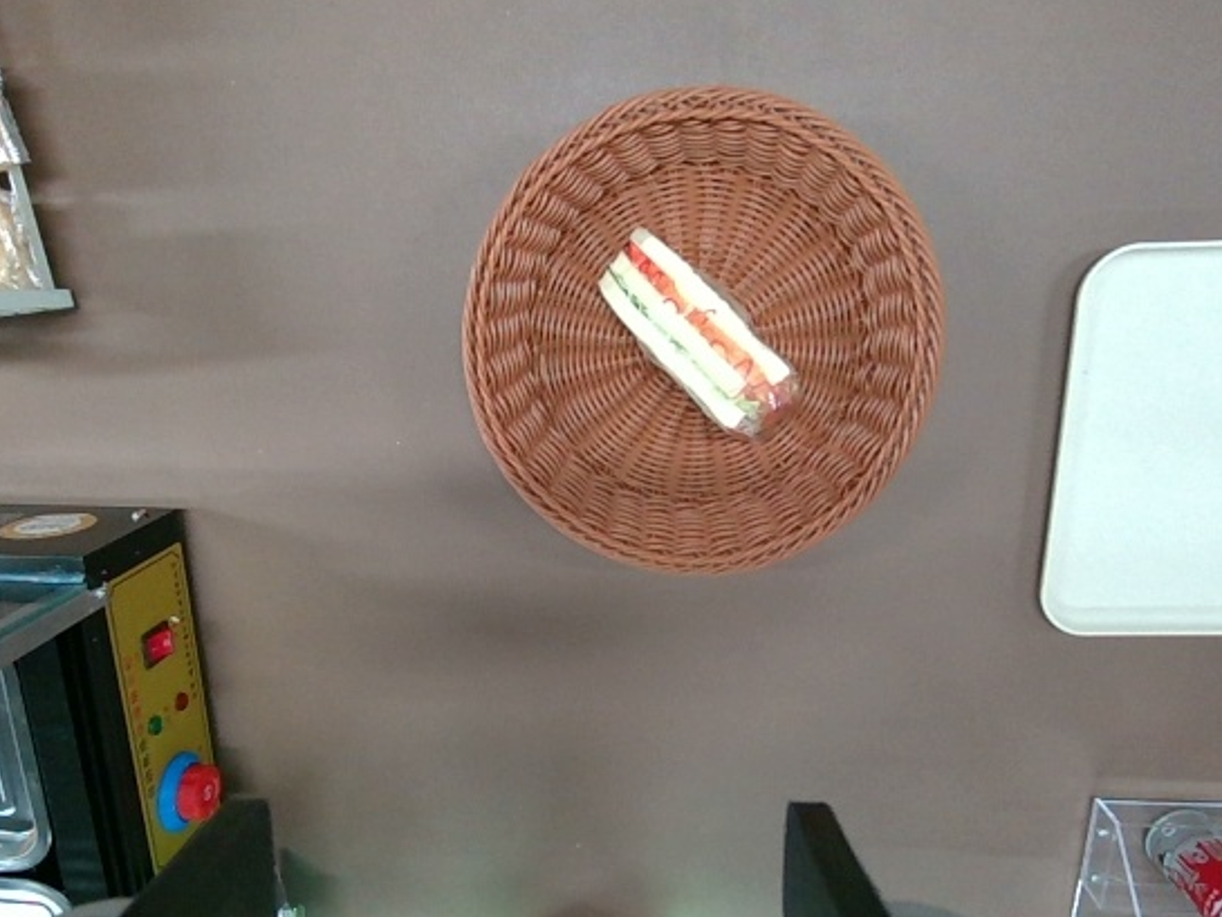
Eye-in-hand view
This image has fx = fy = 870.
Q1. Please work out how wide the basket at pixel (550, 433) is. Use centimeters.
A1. 29.2 cm

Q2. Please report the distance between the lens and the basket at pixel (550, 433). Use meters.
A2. 0.594 m

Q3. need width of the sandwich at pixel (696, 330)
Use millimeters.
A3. 50 mm

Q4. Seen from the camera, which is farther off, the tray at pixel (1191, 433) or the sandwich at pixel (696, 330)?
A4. the tray

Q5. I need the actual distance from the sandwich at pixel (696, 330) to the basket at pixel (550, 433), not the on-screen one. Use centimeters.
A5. 14.2 cm

